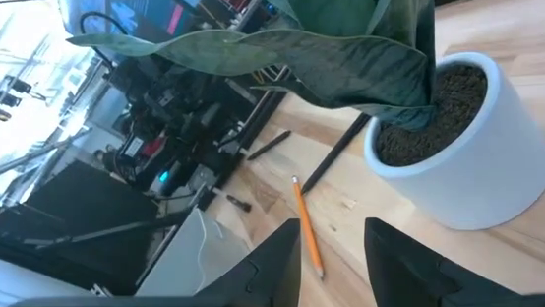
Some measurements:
What is the projected distance from the fingertips to the pencil @ (308, 234) along the approach direction?
=> 0.212m
What planar nudge makes the fingers point straight at the pencil @ (308, 234)?
=> Left 0.006m and down 0.131m
Which way is the white pot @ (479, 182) from the fingertips, left or right, and how far?
=> Right 0.089m
